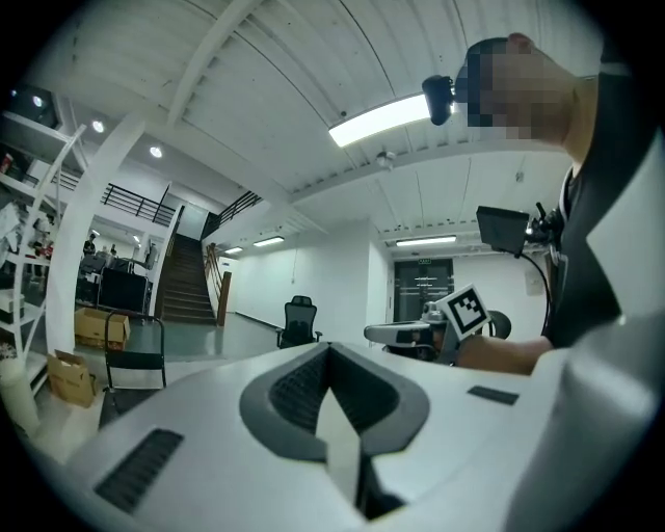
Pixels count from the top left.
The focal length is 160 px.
lens-to-spot at (x=222, y=258) distance (feet) = 16.8
depth reading for the spot at (x=365, y=289) (feet) = 9.1
the spot at (x=371, y=173) depth (feet) = 5.6
shallower of the spot at (x=187, y=294) and the spot at (x=221, y=271) = spot at (x=187, y=294)
camera-to-spot at (x=293, y=157) distance (feet) = 5.8
point-to-point distance the spot at (x=343, y=237)–the spot at (x=222, y=258) (feet) = 15.0
distance between the spot at (x=221, y=271) and the spot at (x=371, y=173) (feet) = 18.5
